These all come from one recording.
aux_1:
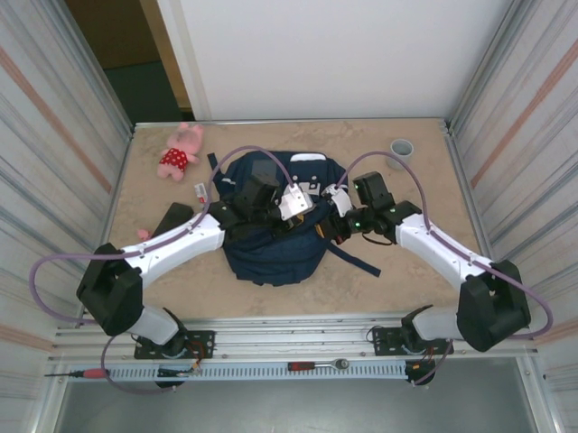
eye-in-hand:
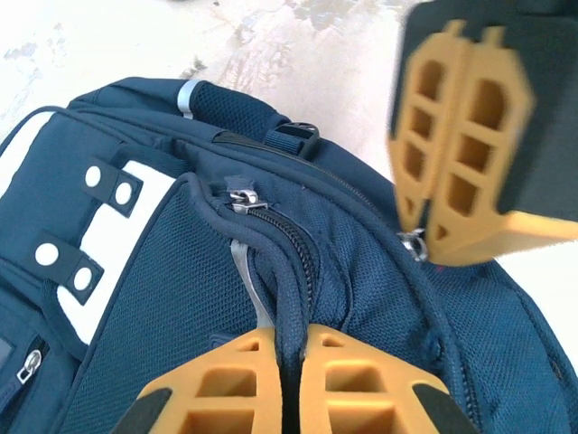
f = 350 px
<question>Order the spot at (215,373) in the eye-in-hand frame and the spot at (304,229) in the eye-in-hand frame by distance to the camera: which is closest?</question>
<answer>The spot at (215,373) in the eye-in-hand frame is nearer.</answer>
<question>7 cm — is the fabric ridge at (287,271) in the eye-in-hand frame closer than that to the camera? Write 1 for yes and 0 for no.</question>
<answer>0</answer>
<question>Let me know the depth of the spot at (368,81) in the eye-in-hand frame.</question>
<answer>It's about 32.0 cm away.</answer>
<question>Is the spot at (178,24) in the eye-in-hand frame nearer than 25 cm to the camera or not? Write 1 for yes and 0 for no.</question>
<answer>0</answer>
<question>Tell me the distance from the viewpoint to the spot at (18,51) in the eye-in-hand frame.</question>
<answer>43.4 cm.</answer>
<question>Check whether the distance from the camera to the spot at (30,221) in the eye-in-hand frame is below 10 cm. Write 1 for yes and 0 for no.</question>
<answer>0</answer>
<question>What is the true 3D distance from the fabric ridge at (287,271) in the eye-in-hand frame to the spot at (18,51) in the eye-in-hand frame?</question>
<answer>Close to 52.7 cm.</answer>
